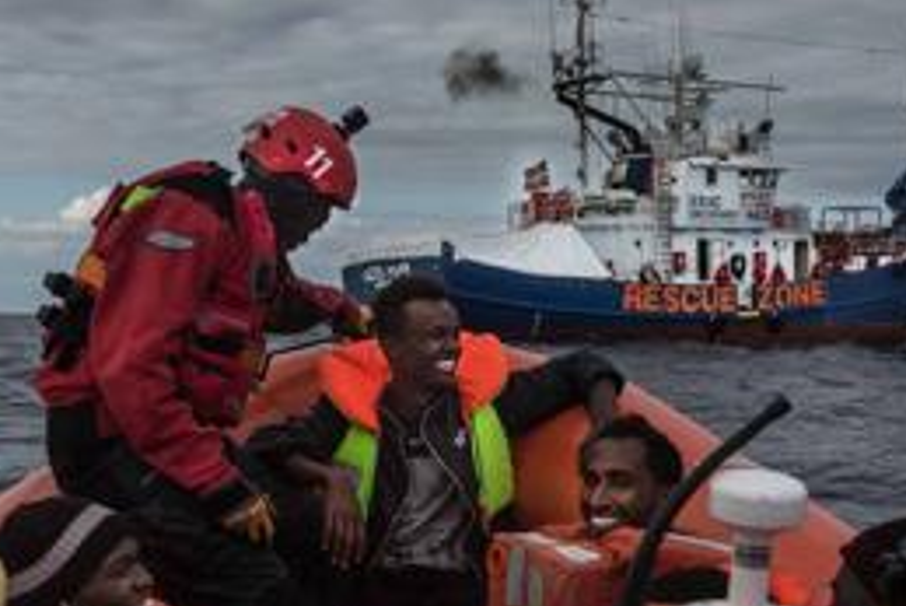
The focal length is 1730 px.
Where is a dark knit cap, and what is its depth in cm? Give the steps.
Pixel: (54, 551)
Opposite edges: (8, 586), (106, 509)
Apparent size = √((106 − 8)² + (586 − 509)²) = 125 px
True size ≈ 20.0 cm
Distance from the camera = focal length × true size / apparent size = 1730 × 20.0 / 125 = 276.8 cm
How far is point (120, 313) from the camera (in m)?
3.837
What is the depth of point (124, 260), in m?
3.853
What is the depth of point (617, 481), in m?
3.794
